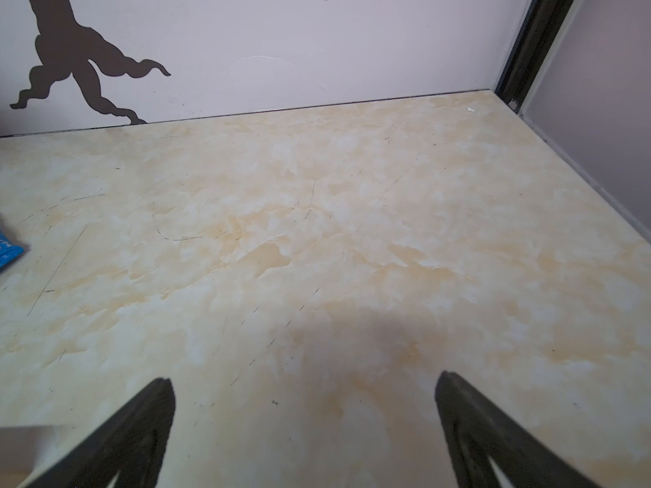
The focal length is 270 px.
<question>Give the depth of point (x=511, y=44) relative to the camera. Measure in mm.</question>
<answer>402</answer>
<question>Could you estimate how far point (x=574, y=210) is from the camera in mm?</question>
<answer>256</answer>
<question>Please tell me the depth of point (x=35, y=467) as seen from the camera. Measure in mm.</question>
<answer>142</answer>
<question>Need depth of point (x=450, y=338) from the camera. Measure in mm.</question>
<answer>187</answer>
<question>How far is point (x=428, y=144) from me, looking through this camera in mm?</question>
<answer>319</answer>
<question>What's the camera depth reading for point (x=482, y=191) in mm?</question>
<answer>274</answer>
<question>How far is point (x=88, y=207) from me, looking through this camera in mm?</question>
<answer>266</answer>
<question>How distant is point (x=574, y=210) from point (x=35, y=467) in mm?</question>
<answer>417</answer>
